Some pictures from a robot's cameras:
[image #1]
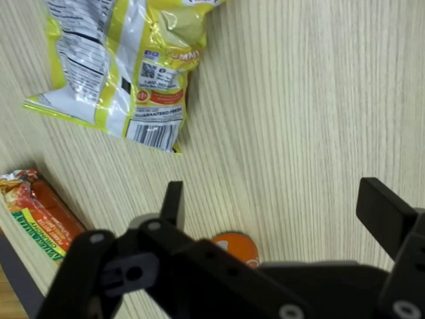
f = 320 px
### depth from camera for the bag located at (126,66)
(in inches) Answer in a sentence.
From where the picture was taken, the bag located at (126,66) is about 8.4 inches away.

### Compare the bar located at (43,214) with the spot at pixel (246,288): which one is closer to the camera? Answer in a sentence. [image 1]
Out of the bar located at (43,214) and the spot at pixel (246,288), closest to the camera is the spot at pixel (246,288).

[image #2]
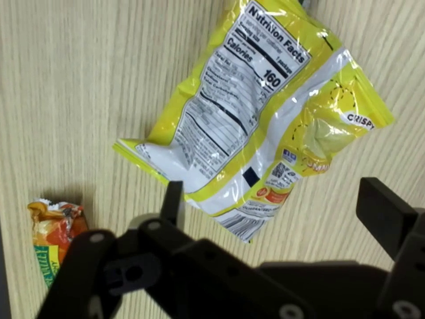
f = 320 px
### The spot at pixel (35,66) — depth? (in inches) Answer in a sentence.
The distance between the camera and the spot at pixel (35,66) comes out to 9.1 inches.

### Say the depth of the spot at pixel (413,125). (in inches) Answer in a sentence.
From the lens, the spot at pixel (413,125) is about 9.3 inches away.

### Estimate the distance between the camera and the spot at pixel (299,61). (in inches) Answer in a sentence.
The image puts the spot at pixel (299,61) at a depth of 7.4 inches.

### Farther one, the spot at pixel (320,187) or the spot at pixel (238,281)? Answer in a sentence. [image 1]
Of the two, the spot at pixel (320,187) and the spot at pixel (238,281), the farther is the spot at pixel (320,187).

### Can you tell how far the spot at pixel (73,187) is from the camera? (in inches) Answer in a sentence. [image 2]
Along the camera's viewing axis, the spot at pixel (73,187) is 10.5 inches out.

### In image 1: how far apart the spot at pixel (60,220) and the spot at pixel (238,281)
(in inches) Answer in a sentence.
A string stretched from the spot at pixel (60,220) to the spot at pixel (238,281) would measure 11.0 inches.

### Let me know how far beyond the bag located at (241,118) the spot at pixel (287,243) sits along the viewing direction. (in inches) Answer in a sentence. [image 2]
The depth offset of the spot at pixel (287,243) relative to the bag located at (241,118) is 3.2 inches.

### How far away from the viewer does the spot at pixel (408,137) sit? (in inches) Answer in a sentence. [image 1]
The distance between the lens and the spot at pixel (408,137) is 11.3 inches.

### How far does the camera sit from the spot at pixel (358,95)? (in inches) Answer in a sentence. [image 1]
The camera sees the spot at pixel (358,95) at a depth of 10.7 inches.

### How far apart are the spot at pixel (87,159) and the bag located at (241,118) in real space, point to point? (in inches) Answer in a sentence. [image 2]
The segment joining the spot at pixel (87,159) and the bag located at (241,118) has a length of 5.3 inches.

